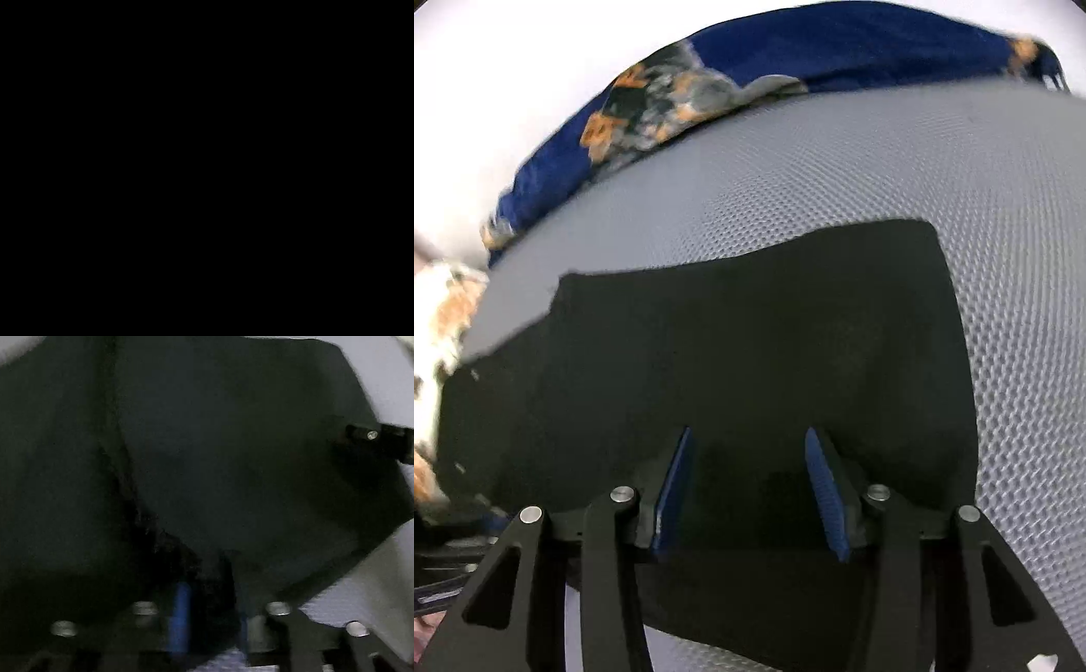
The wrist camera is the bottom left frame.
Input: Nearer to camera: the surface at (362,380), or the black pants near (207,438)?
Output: the black pants near (207,438)
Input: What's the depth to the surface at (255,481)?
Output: 15.6cm
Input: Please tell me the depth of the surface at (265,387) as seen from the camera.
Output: 18.7cm
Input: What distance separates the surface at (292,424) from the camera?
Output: 18.1cm
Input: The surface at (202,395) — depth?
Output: 16.5cm
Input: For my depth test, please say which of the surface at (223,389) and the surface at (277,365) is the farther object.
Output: the surface at (277,365)
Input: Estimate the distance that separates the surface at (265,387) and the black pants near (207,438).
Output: 7.5cm
